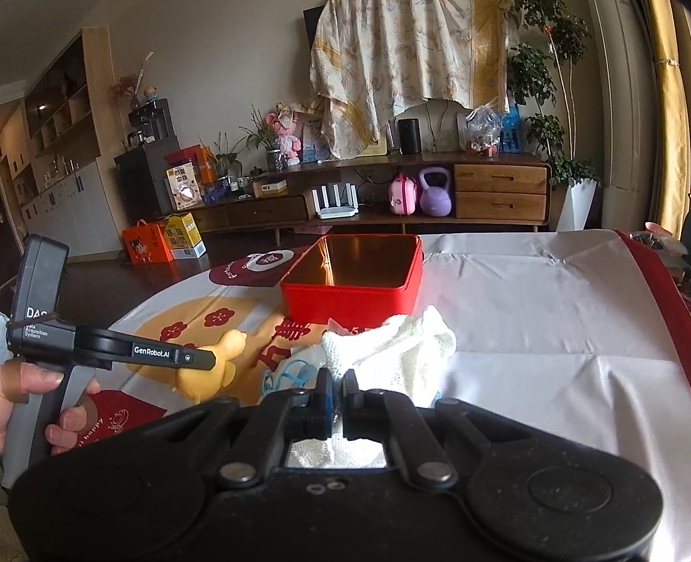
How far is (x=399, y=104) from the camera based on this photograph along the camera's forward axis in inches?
64.22

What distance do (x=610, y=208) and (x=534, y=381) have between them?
169.4cm

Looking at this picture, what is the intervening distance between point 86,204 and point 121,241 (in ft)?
2.02

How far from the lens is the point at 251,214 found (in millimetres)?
2003

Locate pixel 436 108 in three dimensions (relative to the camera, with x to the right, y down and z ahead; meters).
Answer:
(0.532, -1.009, 1.712)

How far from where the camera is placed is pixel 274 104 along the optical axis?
193.5 cm

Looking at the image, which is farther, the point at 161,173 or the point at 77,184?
the point at 77,184

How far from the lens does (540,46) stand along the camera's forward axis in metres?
1.20

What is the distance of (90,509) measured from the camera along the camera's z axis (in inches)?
1.32

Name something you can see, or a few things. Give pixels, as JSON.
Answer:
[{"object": "long wooden sideboard", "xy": [389, 189]}, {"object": "cream knitted cloth", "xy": [398, 346]}]

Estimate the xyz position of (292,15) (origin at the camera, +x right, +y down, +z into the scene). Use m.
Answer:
(-0.316, -1.680, 1.591)

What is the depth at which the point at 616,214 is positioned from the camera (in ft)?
4.33

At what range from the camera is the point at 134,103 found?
6.680 ft

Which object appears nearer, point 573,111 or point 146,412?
point 146,412

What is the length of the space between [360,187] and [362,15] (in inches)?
43.31

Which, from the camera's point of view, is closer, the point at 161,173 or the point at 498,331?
the point at 498,331

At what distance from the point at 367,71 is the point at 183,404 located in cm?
184.3

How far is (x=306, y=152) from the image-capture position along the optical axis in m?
2.01
